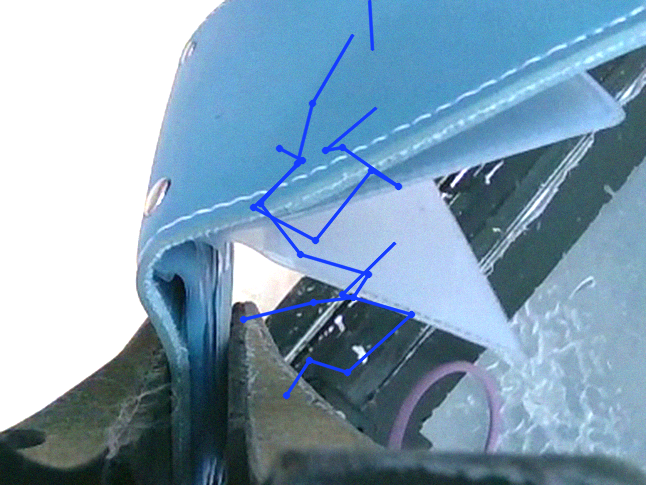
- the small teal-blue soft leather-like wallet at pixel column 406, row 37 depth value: 9.9 centimetres
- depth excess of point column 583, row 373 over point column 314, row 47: 43.8 centimetres
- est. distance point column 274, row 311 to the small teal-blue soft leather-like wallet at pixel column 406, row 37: 36.2 centimetres
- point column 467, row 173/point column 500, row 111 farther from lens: Point column 467, row 173
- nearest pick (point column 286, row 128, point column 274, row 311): Point column 286, row 128
